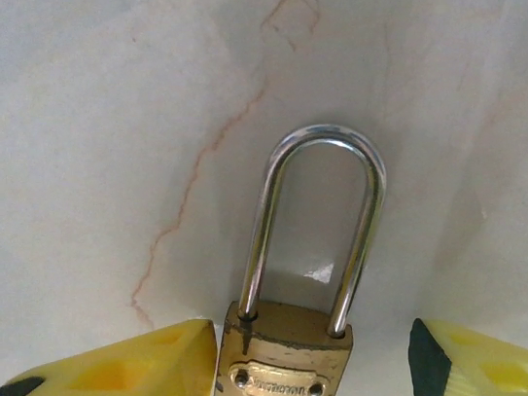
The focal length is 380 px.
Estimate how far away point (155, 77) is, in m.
0.07
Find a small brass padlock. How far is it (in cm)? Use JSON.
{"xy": [284, 352], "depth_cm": 8.2}
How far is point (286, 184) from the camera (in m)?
0.08
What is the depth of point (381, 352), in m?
0.10
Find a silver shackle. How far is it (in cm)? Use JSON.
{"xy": [335, 134], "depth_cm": 7.4}
